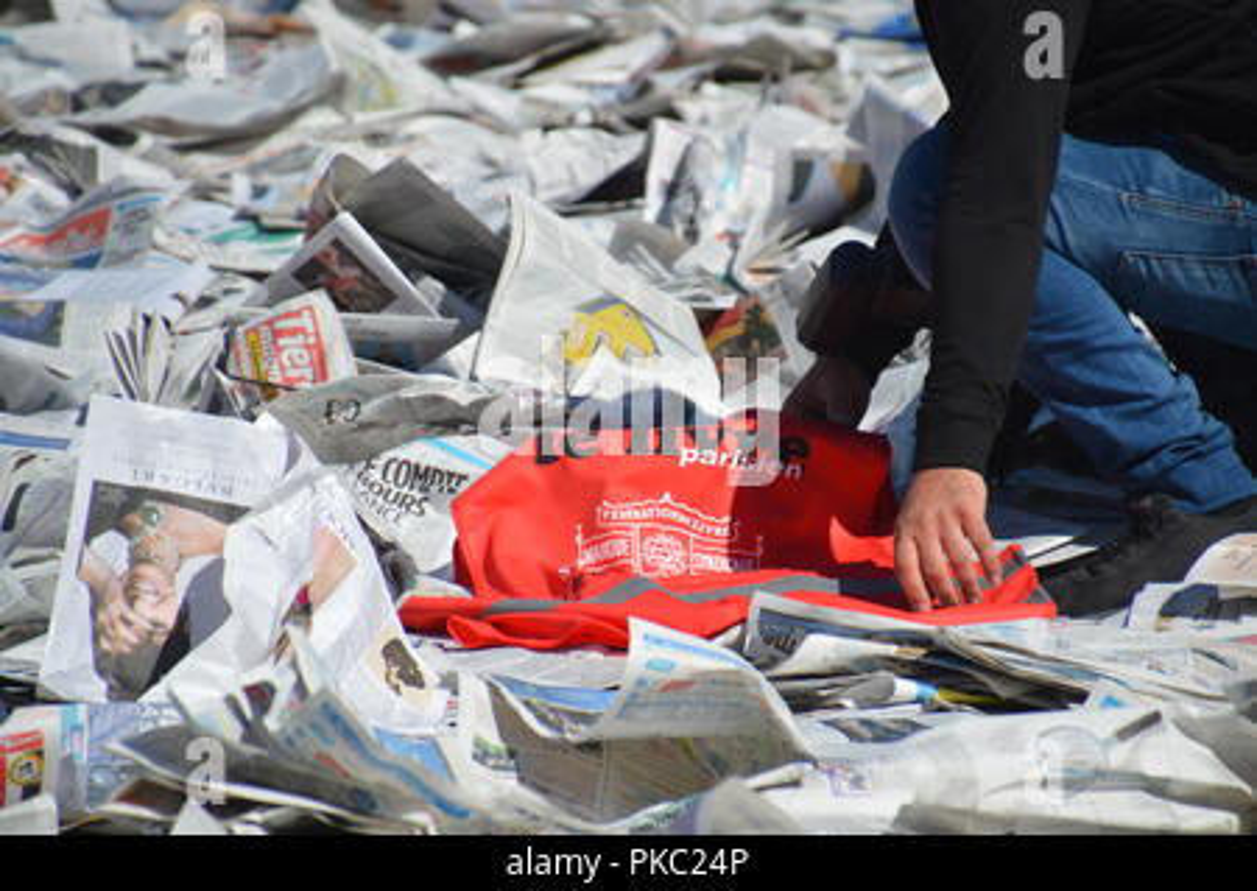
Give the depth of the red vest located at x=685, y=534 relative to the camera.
The camera is 9.8ft from the red vest located at x=685, y=534.
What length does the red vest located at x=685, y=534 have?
Around 2.1ft long.
